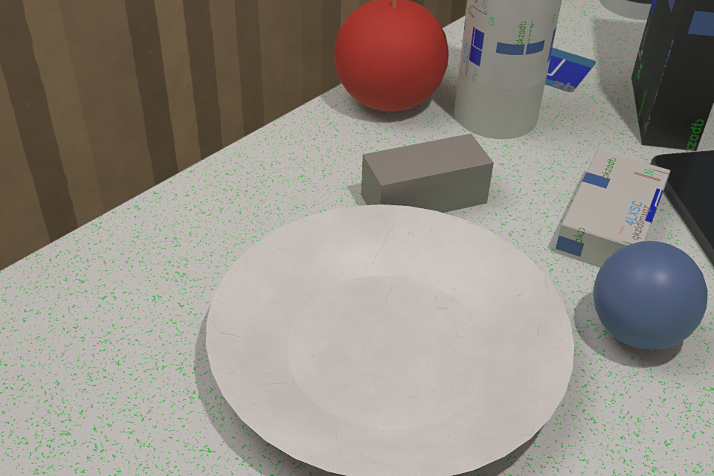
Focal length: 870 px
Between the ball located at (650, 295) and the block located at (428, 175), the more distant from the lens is the block.
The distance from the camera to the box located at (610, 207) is 0.52 metres.
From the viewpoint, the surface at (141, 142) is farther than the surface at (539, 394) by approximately 0.61 metres.
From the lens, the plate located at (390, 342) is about 0.46 metres away.
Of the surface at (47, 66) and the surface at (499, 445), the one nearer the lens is the surface at (499, 445).
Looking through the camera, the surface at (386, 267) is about 0.50 metres away.
